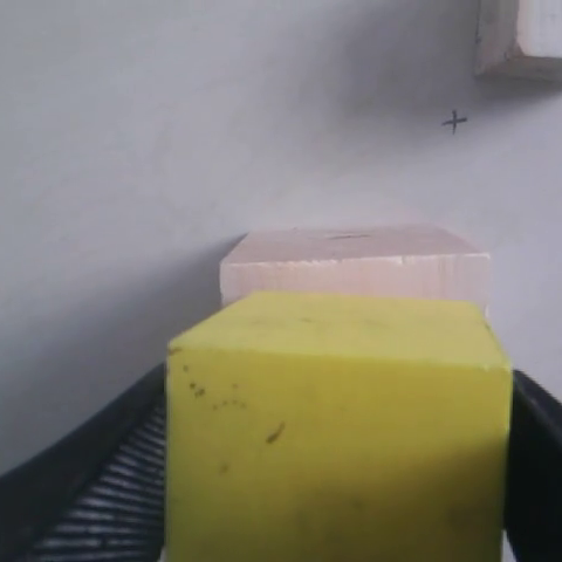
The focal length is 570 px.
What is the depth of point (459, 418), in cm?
9.0
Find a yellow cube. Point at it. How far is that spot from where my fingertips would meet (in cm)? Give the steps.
Where the fingertips would meet: at (347, 408), depth: about 12.0 cm
Yellow cube: at (337, 424), depth: about 9.1 cm
Forward = object depth - fingertip depth = 9.1 - 12.0 = -2.9 cm
Right of the fingertips: about -0.2 cm
Down from the fingertips: about -0.5 cm
Straight-line distance = sqrt(forward^2 + right^2 + down^2) = sqrt((-2.9)^2 + (-0.2)^2 + (-0.5)^2) = 2.9 cm
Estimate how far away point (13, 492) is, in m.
0.07
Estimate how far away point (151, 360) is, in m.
0.25
